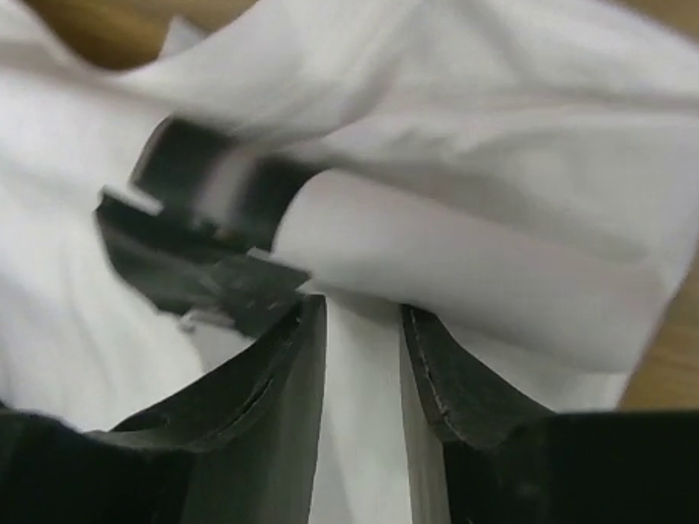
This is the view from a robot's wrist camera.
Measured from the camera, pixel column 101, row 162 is 161 mm away.
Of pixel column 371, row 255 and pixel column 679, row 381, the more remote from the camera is pixel column 679, row 381.
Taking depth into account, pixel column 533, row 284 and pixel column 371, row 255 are 35 mm apart.
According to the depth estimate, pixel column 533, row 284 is 128 mm from the camera.
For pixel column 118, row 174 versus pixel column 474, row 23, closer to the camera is pixel column 474, row 23.
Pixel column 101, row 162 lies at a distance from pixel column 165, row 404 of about 97 mm.
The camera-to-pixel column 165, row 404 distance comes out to 85 mm.
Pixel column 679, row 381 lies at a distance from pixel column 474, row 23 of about 106 mm.
